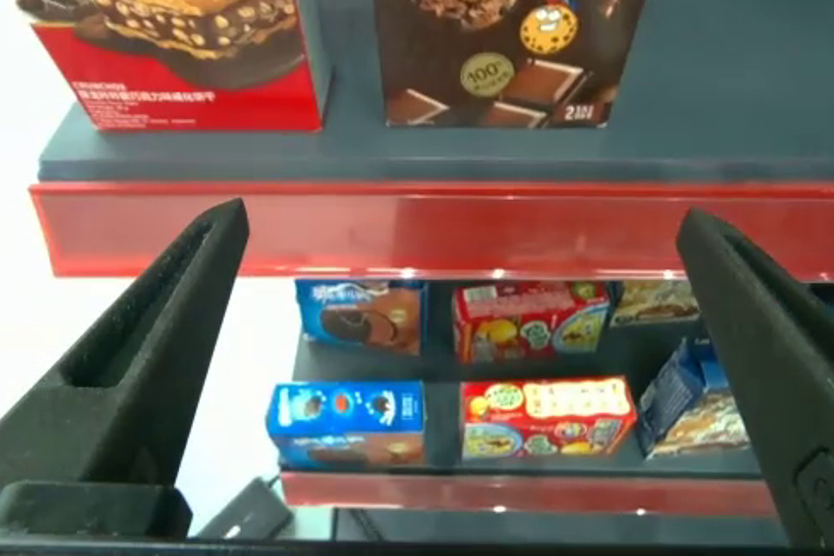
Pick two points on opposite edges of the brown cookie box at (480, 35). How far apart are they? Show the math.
Real size ~ 8.2 cm
Endpoints: (377, 35), (633, 35)
Size in pixels = 633 - 377 = 256 px
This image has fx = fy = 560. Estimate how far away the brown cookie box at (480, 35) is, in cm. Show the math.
Distance from the camera = focal length * real size / size in pixels = 560 * 8.2 / 256 = 17.9 cm
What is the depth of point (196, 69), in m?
0.187
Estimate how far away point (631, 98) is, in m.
0.217
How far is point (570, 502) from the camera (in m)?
0.523
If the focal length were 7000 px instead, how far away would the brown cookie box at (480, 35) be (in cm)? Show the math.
Distance from the camera = focal length * real size / size in pixels = 7000 * 8.2 / 256 = 224.2 cm
